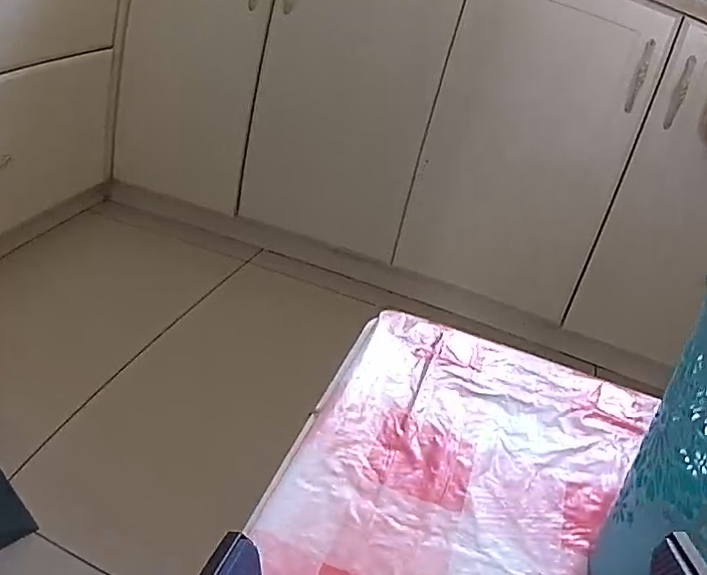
Give me the range from the camera to the spot at (29, 139).
[A] 68 cm
[B] 113 cm
[C] 25 cm
[D] 41 cm

B

I need to know if the spot at (362, 345) is closer than 70 cm to the camera.
[A] No
[B] Yes

B

Depth-wise, how much farther is the spot at (656, 160) than the spot at (213, 481)?
[A] 30 cm
[B] 18 cm
[C] 11 cm
[D] 7 cm

B

Estimate depth: the spot at (189, 292).
[A] 121 cm
[B] 65 cm

A

how far apart the spot at (502, 289) and the spot at (189, 292)
[A] 63 cm
[B] 31 cm

A

Measure the spot at (656, 160) to the spot at (355, 203), straight line.
[A] 59 cm
[B] 13 cm
[C] 28 cm

A

Guess how far the spot at (355, 203) is from the lens.
[A] 222 cm
[B] 72 cm
[C] 126 cm

C

